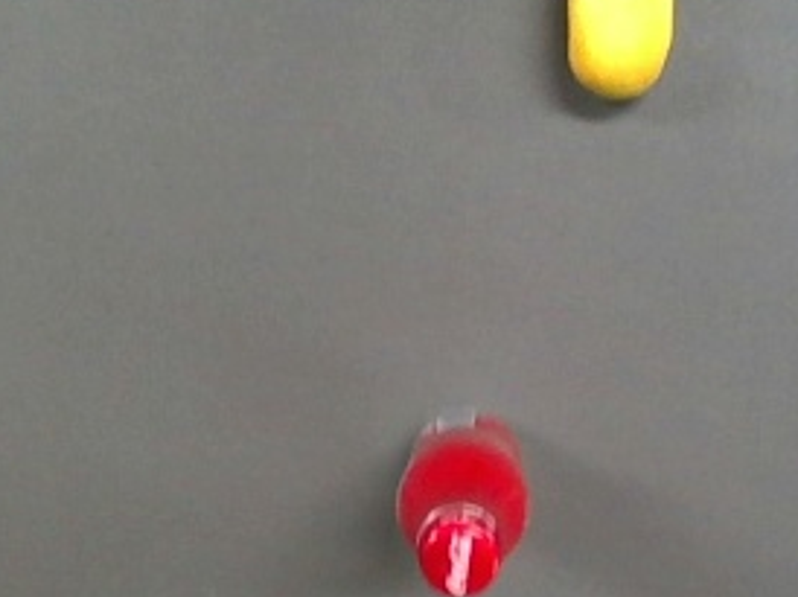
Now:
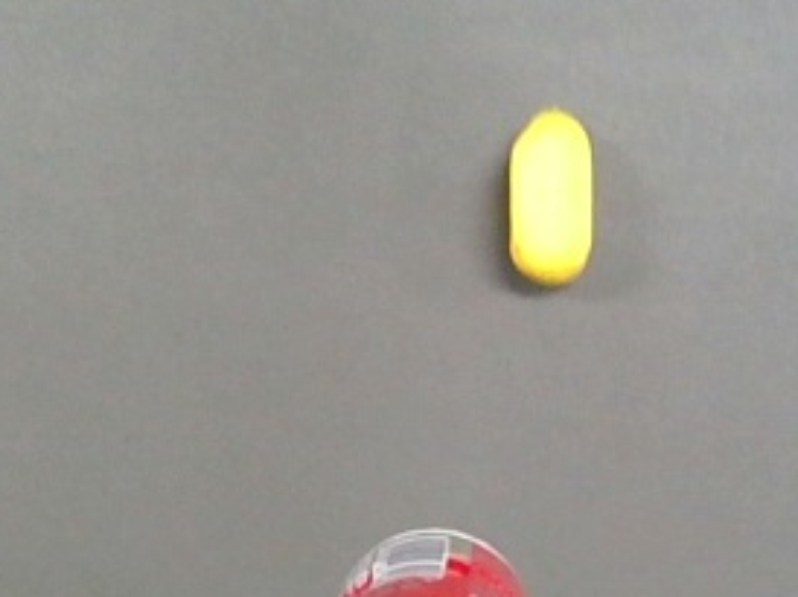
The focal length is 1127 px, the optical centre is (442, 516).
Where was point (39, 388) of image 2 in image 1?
[2, 247]
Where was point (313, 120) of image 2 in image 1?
out of view
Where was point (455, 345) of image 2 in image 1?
[503, 180]
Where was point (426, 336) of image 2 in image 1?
[468, 170]
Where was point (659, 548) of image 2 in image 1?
[749, 424]
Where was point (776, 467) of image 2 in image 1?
out of view
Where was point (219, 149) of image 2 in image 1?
out of view
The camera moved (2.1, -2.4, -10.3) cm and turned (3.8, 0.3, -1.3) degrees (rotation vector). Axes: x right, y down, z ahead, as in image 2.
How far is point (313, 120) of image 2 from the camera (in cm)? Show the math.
Match in image 1: out of view, so can't triangulate
Depth by eye ≈ 61.6 cm
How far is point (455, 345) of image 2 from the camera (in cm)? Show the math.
Match in image 1: (503, 180)
Lens distortion: small
Corrected for the turn = (503, 180) rotated by (-3.8, -0.3, 1.3) degrees = (503, 261)
Shift in y = 261 − 345 = -84 px
Pixels from centre = 261 − 516 = -255 px
Depth = (focal length × move down − pixels from centre × move ahead) / shift = (1127 × (-2.4) − (-255) × (-10.3)) / (-84) = (-2704.8 − 2626.5) / (-84) = -5331.3 / (-84) = 63.5 cm
